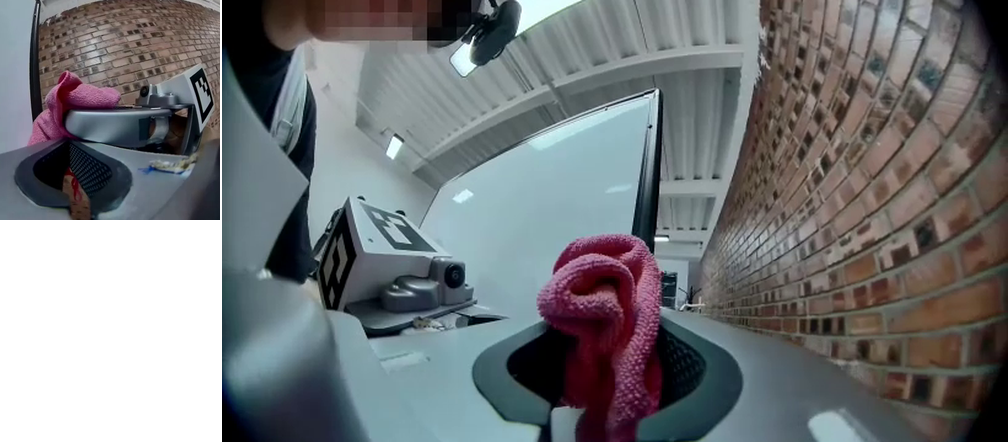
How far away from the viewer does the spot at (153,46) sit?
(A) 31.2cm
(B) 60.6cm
(B)
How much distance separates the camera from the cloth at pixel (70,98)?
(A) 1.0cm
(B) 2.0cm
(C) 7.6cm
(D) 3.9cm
(C)
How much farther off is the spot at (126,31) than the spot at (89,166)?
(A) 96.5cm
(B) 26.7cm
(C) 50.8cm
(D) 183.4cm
(C)
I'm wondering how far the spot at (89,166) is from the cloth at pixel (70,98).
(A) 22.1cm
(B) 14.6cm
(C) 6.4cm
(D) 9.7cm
(C)
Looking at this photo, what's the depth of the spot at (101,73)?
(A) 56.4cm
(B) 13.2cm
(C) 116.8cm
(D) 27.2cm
(A)
